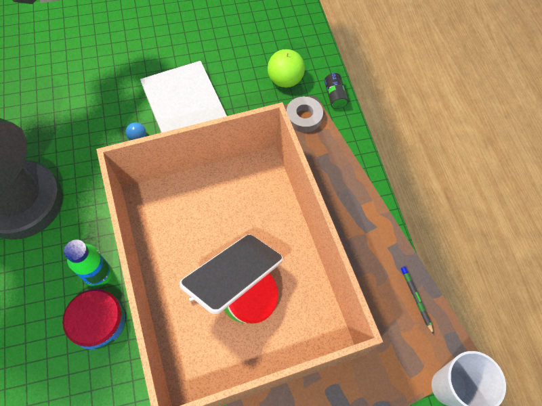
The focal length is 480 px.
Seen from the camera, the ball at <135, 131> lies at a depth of 85 cm.
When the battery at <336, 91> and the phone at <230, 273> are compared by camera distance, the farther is the battery.
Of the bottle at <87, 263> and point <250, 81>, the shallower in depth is the bottle at <87, 263>.
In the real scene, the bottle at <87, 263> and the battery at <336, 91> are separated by 53 cm, point to point.
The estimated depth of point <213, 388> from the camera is 70 cm.
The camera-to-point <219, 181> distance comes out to 85 cm.
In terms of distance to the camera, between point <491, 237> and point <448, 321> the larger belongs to point <491, 237>.
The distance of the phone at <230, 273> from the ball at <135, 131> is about 33 cm.
